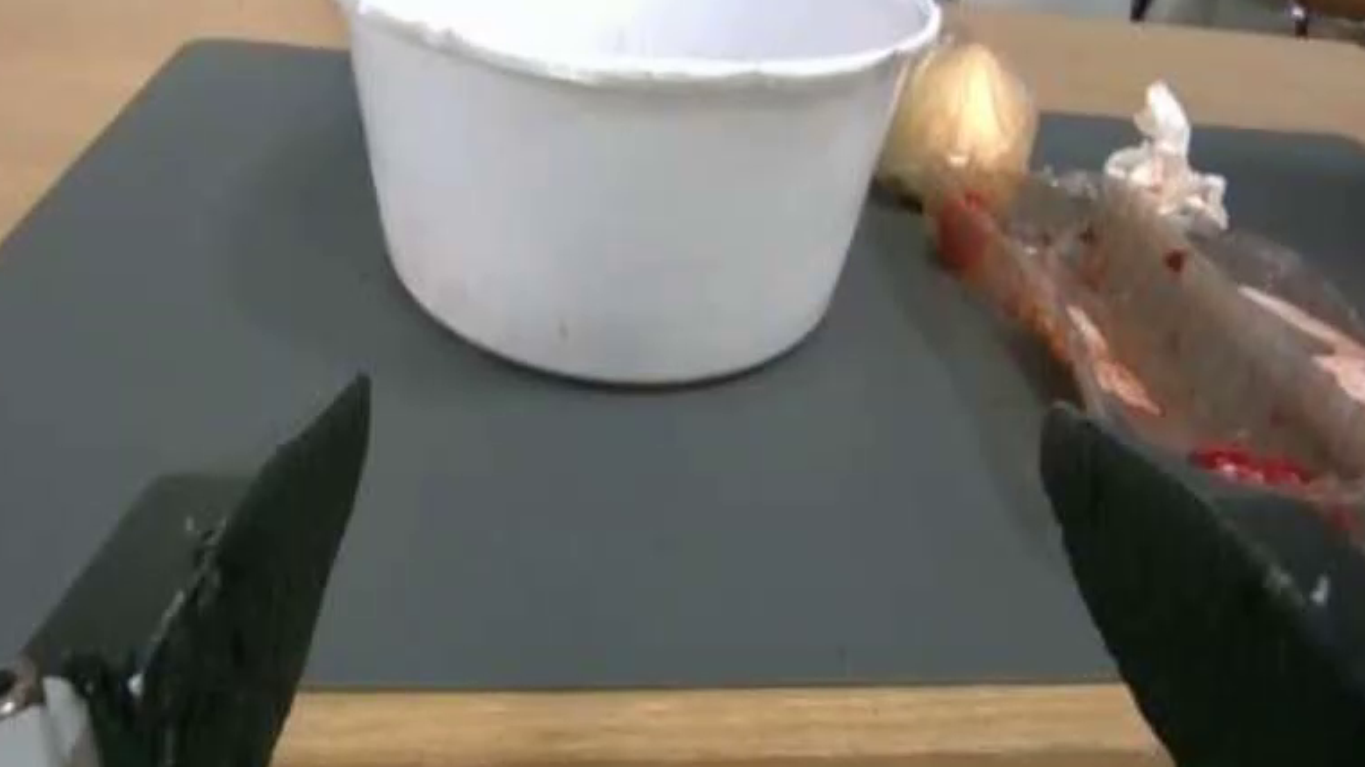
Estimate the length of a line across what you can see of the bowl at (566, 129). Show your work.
Real size ≈ 18.2 cm
Edge pixels: (358, 97), (870, 177)
Size in pixels = √((870 − 358)² + (177 − 97)²) = 518 px
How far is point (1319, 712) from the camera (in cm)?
8.1
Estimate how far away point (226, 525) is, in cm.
9.0
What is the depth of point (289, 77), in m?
0.495
